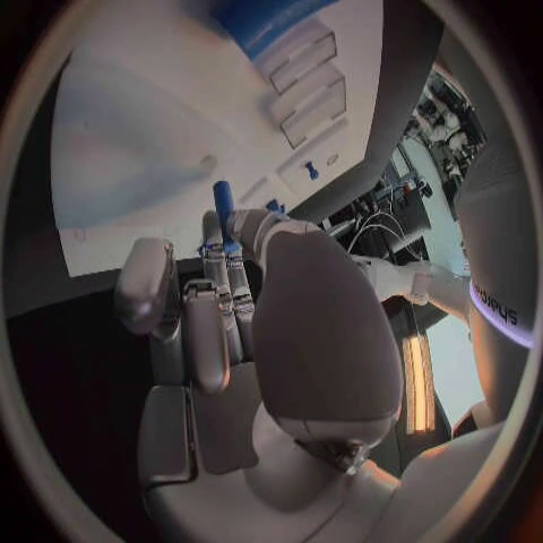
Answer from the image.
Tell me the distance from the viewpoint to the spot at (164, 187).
About 11.4 cm.
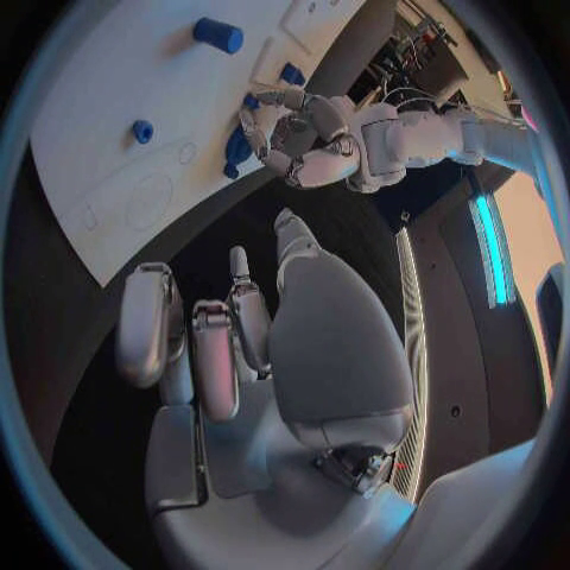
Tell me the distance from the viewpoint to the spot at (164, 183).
About 14.2 cm.
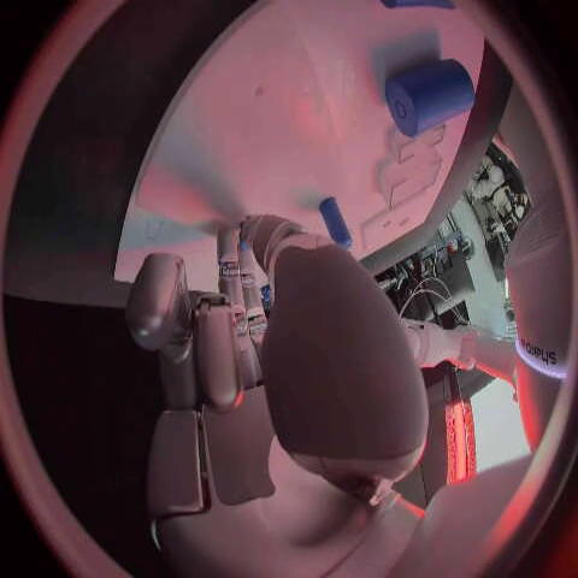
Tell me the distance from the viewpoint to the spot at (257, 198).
About 11.4 cm.
